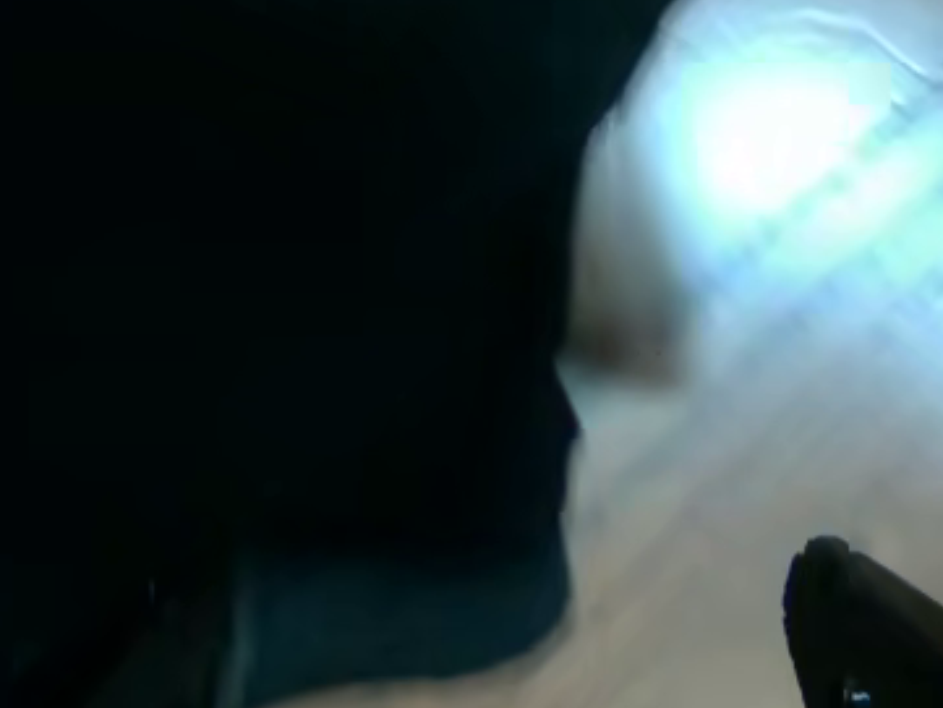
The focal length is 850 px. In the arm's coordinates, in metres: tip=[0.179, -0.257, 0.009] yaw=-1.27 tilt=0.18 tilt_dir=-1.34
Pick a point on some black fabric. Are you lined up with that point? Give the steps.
Black fabric: at (158, 77)
Where the gripper would land: (490, 483)
Gap right in the picture ≈ -0.032 m
Gap up in the picture ≈ 0.054 m
Picture right, in the arm's axes = (cos(yaw), sin(yaw)) = (cos(-1.27), sin(-1.27)) = (0.296, -0.955)
Picture up, in the arm's axes = (-sin(yaw), cos(yaw)) = (0.955, 0.296)
Move = gap right × picture right + gap up × picture up = -0.032 × (0.296, -0.955) + 0.054 × (0.955, 0.296) = (0.042, 0.047) m
Goal = tip + move = (0.179, -0.257) + (0.042, 0.047) = (0.221, -0.210) m
Distance to move = √(0.042² + 0.047²) = 0.063 m
Lined up (within 0.02 m)? 0.063 ≥ 0.02, so no
